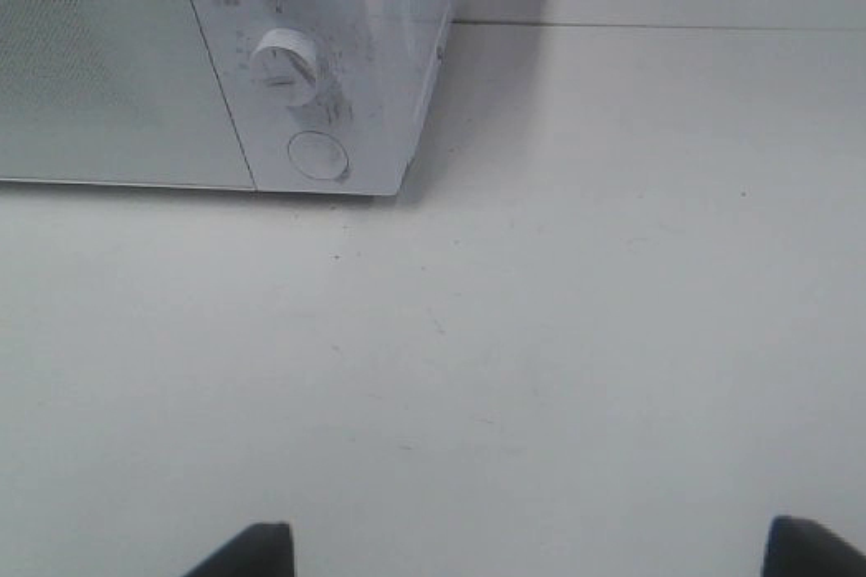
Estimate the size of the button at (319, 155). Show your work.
Actual size ≈ 3.5 cm
Edge pixels: (290, 155), (346, 155)
Apparent size = 346 − 290 = 56 px
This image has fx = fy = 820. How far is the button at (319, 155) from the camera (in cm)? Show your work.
Distance = focal length × actual size / apparent size = 820 × 3.5 / 56 = 51.2 cm
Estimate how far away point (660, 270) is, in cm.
50.7
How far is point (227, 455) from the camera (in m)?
0.423
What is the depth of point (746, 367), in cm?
45.6
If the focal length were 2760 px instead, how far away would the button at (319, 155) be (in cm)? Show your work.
Distance = focal length × actual size / apparent size = 2760 × 3.5 / 56 = 172.5 cm
